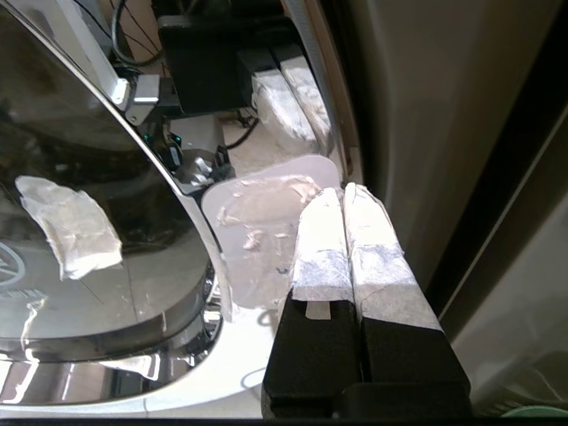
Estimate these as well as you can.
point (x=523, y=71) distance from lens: 17.4 cm
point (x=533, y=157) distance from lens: 19.2 cm
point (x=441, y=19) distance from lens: 14.3 cm
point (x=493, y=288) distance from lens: 26.2 cm
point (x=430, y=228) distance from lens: 25.6 cm
